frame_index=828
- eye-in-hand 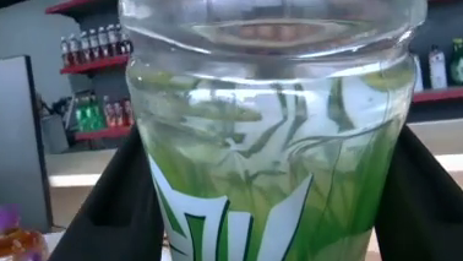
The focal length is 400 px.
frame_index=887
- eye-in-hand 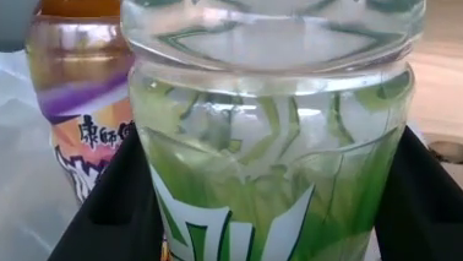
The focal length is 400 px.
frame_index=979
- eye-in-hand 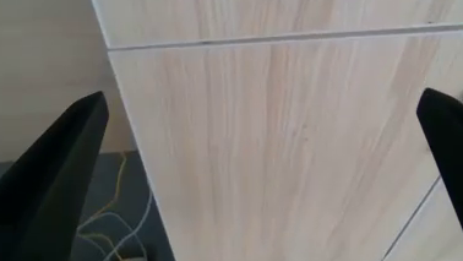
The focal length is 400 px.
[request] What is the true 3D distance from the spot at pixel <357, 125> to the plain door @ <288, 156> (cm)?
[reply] They're about 11.5 cm apart.
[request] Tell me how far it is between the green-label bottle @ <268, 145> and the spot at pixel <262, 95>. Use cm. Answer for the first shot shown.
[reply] I'd say 1.0 cm.
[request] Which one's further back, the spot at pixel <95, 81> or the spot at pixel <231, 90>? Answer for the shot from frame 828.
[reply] The spot at pixel <95, 81>, by depth.
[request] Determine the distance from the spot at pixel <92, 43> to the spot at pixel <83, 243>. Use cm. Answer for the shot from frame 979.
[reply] Looks like 56.8 cm.
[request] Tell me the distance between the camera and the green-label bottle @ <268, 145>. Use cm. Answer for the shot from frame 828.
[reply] Looks like 7.7 cm.
